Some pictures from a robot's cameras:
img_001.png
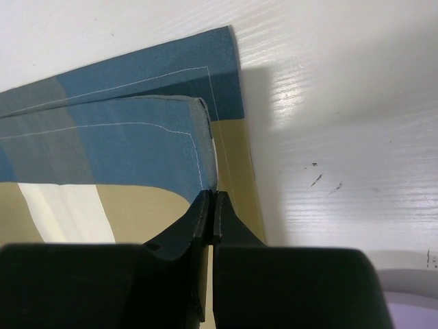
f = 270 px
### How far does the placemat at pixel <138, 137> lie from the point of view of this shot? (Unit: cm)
22.1

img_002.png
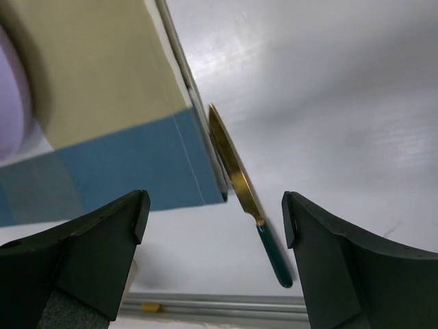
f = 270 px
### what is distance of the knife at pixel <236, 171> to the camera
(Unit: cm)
23.7

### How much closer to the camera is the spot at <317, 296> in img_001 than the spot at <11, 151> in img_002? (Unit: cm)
26.9

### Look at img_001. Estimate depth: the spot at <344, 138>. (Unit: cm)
16.6

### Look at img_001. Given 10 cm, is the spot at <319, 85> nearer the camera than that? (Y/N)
N

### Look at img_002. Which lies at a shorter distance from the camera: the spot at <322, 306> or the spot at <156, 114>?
spot at <322, 306>

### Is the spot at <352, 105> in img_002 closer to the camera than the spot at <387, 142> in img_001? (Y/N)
N

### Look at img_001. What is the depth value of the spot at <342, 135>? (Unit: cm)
16.6

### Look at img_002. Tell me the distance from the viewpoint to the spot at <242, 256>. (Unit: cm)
28.6

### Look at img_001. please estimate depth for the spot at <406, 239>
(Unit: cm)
17.3

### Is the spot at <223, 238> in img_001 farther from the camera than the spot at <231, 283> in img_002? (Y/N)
N

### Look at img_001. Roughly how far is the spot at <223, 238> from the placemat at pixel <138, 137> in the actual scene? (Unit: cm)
16.2

